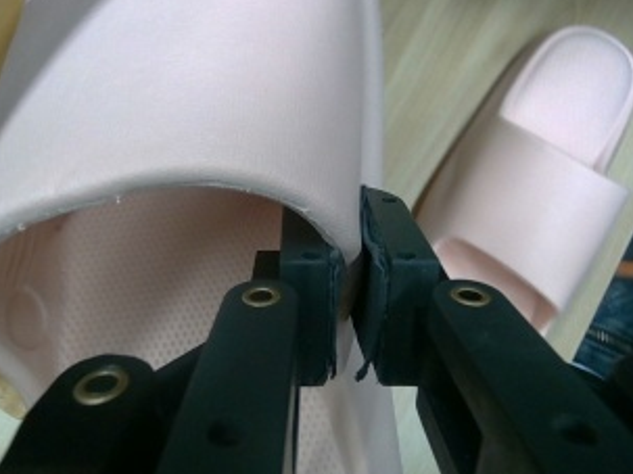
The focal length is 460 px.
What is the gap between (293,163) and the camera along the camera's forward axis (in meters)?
0.092

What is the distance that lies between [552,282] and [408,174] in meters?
0.124

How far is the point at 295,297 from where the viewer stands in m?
0.079

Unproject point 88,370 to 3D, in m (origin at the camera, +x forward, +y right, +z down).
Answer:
(0.063, -0.032, 0.019)

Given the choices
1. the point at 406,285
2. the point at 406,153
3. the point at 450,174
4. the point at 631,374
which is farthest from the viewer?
the point at 406,153

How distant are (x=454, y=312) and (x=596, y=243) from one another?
9.56 inches

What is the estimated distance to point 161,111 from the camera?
0.090 meters

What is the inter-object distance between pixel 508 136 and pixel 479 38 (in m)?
0.125

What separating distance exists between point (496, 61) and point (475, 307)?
0.336 metres

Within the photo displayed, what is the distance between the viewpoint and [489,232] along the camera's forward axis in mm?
273

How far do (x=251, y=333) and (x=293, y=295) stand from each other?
1.2 cm

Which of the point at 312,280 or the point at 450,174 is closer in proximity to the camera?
the point at 312,280

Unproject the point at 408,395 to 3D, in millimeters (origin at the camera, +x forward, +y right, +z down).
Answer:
(308, 62, 108)

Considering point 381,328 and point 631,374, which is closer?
point 631,374

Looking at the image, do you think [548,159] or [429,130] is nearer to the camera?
[548,159]

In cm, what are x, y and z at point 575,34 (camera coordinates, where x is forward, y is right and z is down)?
(33.2, 18.9, -14.8)

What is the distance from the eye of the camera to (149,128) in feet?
0.289

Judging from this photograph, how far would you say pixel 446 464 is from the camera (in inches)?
2.91

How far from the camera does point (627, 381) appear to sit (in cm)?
6.3

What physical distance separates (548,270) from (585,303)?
87 mm

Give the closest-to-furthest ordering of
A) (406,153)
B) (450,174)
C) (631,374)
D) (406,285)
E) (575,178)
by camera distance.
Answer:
(631,374) → (406,285) → (575,178) → (450,174) → (406,153)

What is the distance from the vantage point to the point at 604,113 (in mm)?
320

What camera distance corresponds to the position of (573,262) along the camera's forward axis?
0.266 metres
